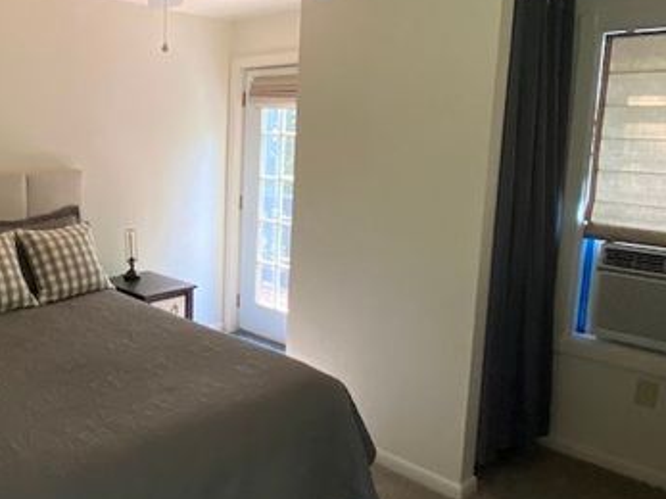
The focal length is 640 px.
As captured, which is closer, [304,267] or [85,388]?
[85,388]

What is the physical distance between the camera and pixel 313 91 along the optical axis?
3137 millimetres

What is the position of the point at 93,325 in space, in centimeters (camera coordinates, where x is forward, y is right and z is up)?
(264, -106, -33)

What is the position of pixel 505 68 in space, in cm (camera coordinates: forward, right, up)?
(270, 64, 73)

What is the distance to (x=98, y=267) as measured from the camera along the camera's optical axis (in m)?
3.18

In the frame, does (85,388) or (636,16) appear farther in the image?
(636,16)

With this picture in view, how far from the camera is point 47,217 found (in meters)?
3.27

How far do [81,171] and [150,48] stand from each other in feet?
3.11

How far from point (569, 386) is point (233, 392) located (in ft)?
6.47

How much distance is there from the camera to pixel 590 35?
10.6 feet

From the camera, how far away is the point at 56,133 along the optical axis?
3.41m

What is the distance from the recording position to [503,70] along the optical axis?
2685mm

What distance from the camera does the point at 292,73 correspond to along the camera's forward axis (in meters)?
4.23

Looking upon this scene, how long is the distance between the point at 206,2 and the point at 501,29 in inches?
75.6

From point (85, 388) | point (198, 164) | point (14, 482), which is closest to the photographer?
point (14, 482)

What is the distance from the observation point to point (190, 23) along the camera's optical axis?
13.5 ft

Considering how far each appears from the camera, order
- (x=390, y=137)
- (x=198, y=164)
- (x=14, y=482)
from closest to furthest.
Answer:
(x=14, y=482), (x=390, y=137), (x=198, y=164)

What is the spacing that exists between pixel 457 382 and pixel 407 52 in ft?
4.67

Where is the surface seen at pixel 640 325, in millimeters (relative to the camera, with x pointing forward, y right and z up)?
(3237, 1288, -321)

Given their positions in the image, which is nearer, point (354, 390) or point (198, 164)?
point (354, 390)

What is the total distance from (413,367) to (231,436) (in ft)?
4.01

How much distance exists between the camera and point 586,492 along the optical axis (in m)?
3.22

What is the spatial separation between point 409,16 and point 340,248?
1.10m
